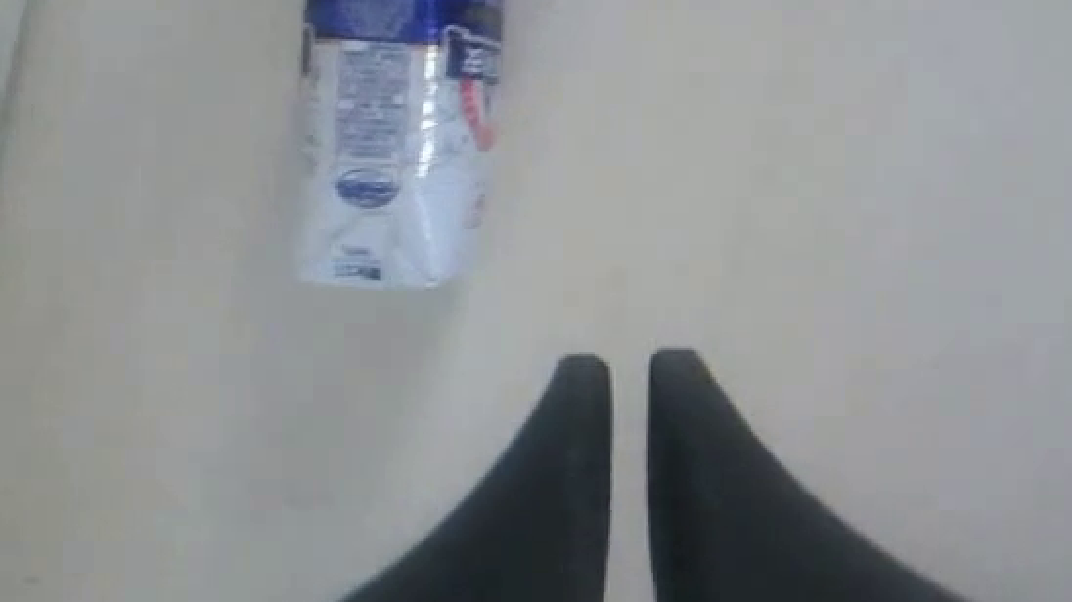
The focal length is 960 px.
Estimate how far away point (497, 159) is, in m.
0.302
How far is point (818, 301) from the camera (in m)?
0.306
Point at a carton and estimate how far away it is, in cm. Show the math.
Pixel: (394, 86)
Endpoints: (301, 87), (493, 94)
Apparent size = sqrt((493 - 301)**2 + (94 - 87)**2) = 192 px
Physical size ~ 5.0 cm
Depth = focal length * physical size / apparent size = 960 * 5.0 / 192 = 25.0 cm
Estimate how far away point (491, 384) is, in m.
0.313
